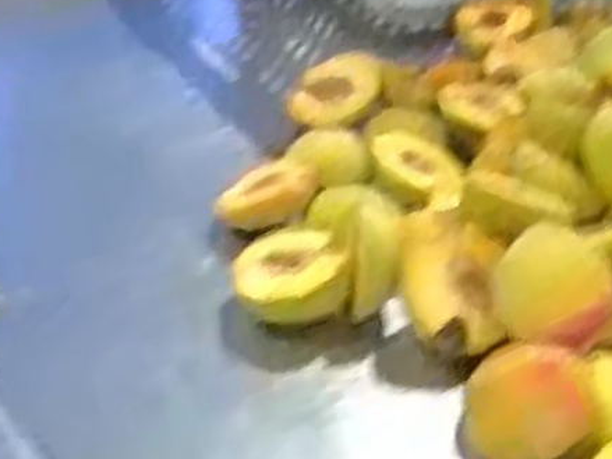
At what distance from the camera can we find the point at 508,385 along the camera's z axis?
1.644 feet

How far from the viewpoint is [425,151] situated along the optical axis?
692mm

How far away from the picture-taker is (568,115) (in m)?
0.66

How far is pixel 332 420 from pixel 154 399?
0.09 meters

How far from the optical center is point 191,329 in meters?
0.56

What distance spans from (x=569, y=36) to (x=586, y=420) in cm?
38.8

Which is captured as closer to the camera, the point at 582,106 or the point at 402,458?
the point at 402,458

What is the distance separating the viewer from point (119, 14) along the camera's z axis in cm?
89.9

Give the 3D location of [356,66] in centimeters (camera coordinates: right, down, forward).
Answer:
(3.4, -11.1, 75.7)

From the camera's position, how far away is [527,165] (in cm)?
62.1

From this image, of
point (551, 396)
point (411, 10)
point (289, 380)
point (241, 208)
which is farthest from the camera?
point (411, 10)

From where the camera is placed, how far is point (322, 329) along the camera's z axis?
56.9 centimetres

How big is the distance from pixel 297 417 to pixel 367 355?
62 millimetres

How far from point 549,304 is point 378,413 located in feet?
0.32

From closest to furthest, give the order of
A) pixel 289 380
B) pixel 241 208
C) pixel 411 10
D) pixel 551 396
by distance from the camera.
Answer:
1. pixel 551 396
2. pixel 289 380
3. pixel 241 208
4. pixel 411 10

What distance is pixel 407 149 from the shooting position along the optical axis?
0.69 m

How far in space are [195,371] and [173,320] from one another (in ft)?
0.13

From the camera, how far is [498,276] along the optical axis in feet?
1.78

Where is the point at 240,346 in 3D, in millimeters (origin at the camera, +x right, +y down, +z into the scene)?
(-33, 59, 550)

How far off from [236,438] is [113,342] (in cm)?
9.8

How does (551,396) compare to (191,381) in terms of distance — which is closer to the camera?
(551,396)

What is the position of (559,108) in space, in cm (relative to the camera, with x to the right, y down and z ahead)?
(15.1, -7.2, 66.1)

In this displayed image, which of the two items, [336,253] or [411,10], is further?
[411,10]
